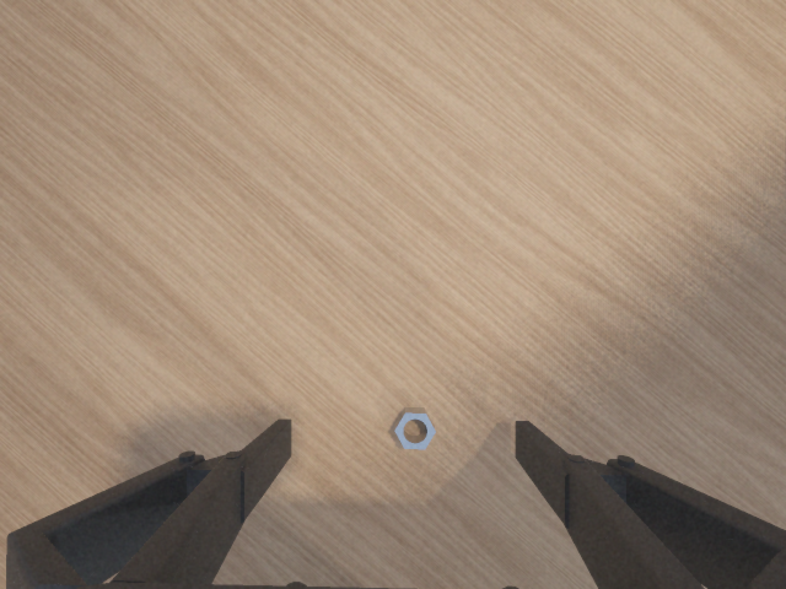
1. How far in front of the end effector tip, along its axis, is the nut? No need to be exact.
About 8 mm.
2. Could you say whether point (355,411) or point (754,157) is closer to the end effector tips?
Point (355,411) is closer.
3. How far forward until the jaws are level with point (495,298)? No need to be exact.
Around 14 mm forward.
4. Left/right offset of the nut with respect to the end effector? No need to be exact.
Estimate: 5 mm right.
